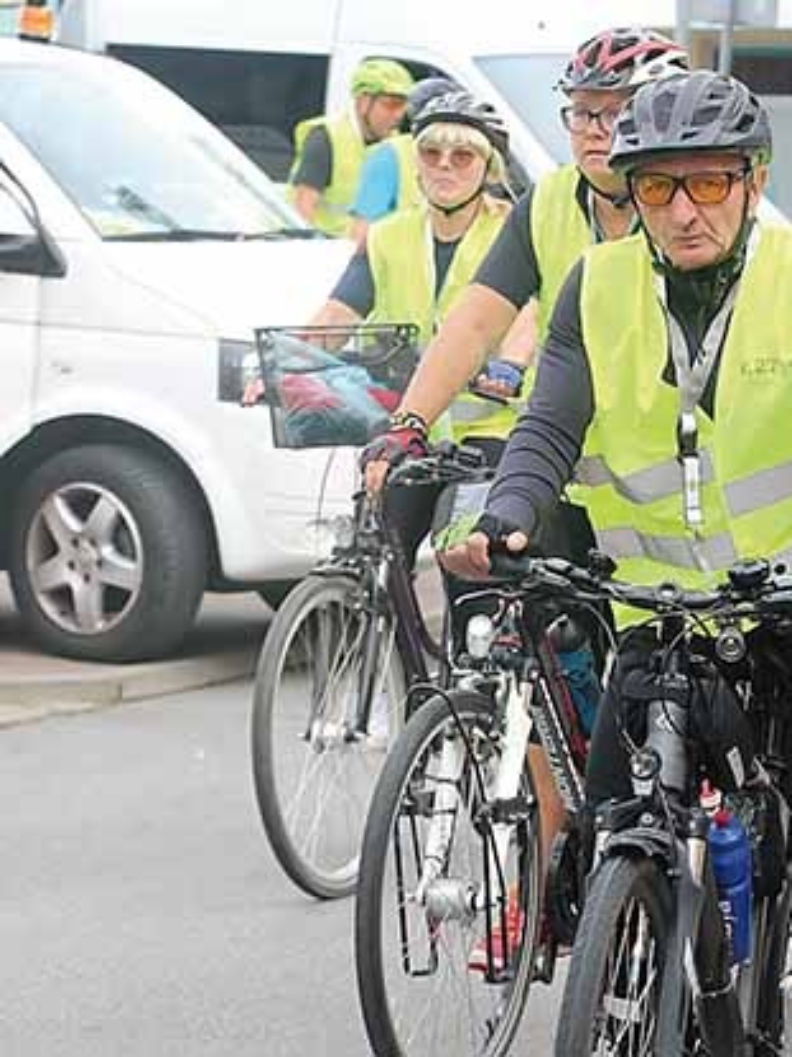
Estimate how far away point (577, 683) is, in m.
6.449
